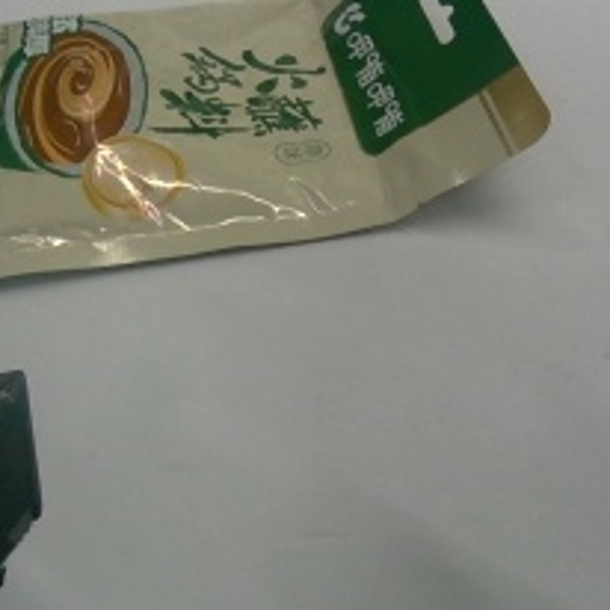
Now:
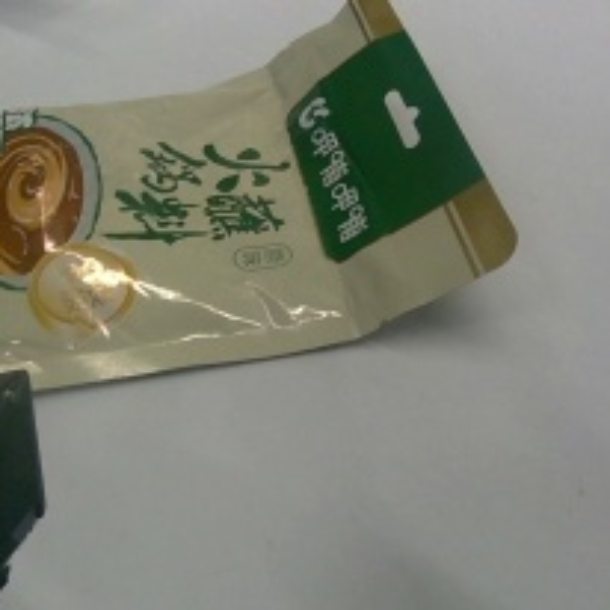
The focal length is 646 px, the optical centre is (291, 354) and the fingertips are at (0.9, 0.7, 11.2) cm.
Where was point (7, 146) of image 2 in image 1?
[55, 48]
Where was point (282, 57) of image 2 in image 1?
out of view
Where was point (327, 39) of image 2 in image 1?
out of view
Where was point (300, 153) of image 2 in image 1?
[336, 58]
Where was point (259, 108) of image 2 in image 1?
[294, 17]
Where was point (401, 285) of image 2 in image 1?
[436, 169]
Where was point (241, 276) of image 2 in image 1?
[282, 168]
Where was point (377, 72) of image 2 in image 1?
out of view
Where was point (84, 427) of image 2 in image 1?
[139, 301]
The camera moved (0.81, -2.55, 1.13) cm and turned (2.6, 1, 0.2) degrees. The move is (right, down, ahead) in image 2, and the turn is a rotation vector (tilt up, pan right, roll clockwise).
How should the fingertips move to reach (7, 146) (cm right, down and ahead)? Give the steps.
Match in image 1: (55, 48)
Lens distortion: small
Without the rotation = (55, 48) rotated by (-2.6, -1, -0.2) degrees = (46, 82)
Parallax in y = 82 - 146 = -64 px
Pixels from centre = 82 - 354 = -272 px
Depth = (focal length * move down - pixels from centre * move ahead) / parallax = (646 * (-2.55) - (-272) * 1.13) / (-64) = (-1647.3 - (-307.36)) / (-64) = -1339.94 / (-64) = 20.9 cm
Right of the camera = (x - centre x) * depth / focal length = (7 - 291) * 20.9 / 646 = -9.2 cm
Down from the camera = (y - centre y) * depth / focal length = (146 - 354) * 20.9 / 646 = -6.7 cm
From the fingertips = (right, down, depth) - fingertips = (-9.2, -6.7, 20.9) - (0.9, 0.7, 11.2) = (-10.1, -7.4, 9.7) cm
Between the fingers? no
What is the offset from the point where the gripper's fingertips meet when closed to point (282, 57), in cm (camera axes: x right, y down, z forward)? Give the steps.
Match in image 1: out of view, so can't triangulate
Depth by eye ≈ 24.0 cm
Right of the camera = (x - centre x) * depth / focal length = (282 - 291) * 24.0 / 646 = -0.3 cm
Down from the camera = (y - centre y) * depth / focal length = (57 - 354) * 24.0 / 646 = -11.0 cm
From the fingertips = (right, down, depth) - fingertips = (-0.3, -11.0, 24.0) - (0.9, 0.7, 11.2) = (-1.2, -11.7, 12.8) cm
Between the fingers? no
